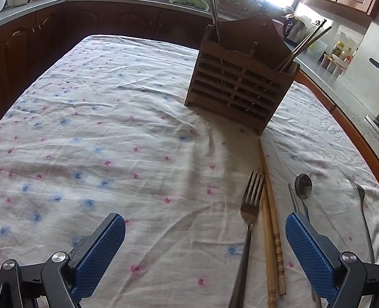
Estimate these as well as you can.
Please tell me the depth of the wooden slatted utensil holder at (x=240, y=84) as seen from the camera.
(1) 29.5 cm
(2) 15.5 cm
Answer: (1)
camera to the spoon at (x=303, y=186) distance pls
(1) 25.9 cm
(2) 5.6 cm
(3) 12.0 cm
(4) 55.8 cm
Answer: (1)
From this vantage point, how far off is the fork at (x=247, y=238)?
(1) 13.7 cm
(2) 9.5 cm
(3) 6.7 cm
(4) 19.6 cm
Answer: (4)
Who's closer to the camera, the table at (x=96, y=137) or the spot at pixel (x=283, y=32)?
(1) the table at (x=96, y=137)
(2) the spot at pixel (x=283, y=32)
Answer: (1)
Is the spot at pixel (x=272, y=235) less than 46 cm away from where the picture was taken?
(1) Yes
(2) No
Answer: (1)
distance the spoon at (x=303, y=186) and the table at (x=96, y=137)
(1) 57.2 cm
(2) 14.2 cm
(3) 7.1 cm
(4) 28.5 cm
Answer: (4)
